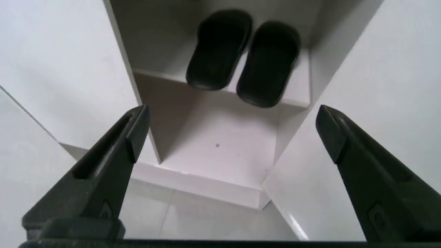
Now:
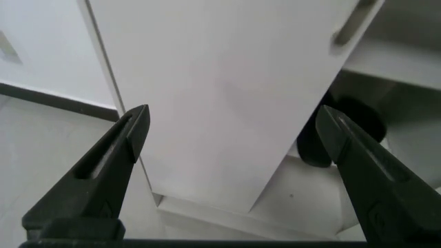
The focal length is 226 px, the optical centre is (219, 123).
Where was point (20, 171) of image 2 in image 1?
out of view
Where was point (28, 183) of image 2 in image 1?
out of view
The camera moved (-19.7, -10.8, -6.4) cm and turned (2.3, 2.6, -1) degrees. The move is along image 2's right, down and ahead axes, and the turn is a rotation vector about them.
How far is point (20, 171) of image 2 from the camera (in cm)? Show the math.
In image 1: out of view, so can't triangulate
Depth ≈ 67.8 cm
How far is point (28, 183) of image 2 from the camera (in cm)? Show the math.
In image 1: out of view, so can't triangulate
Depth ≈ 65.5 cm
